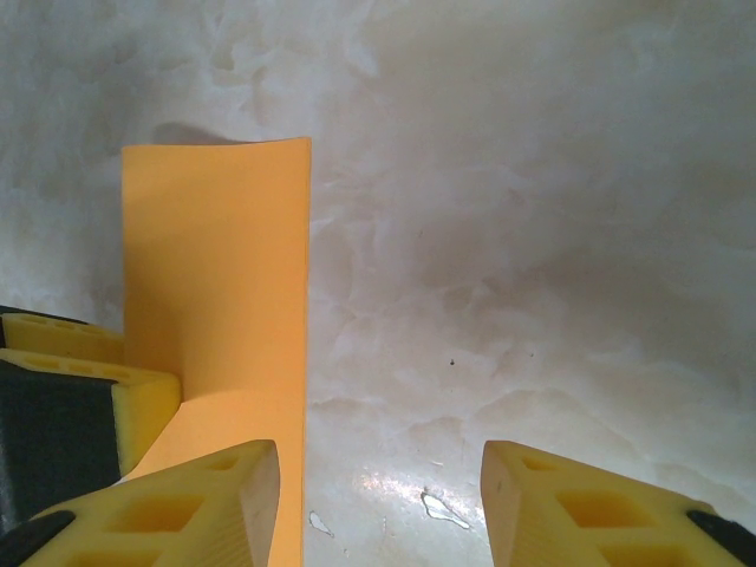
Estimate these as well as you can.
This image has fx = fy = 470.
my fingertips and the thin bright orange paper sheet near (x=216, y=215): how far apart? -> 13.6cm
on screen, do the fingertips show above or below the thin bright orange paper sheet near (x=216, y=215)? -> below
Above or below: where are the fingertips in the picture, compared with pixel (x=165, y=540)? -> above
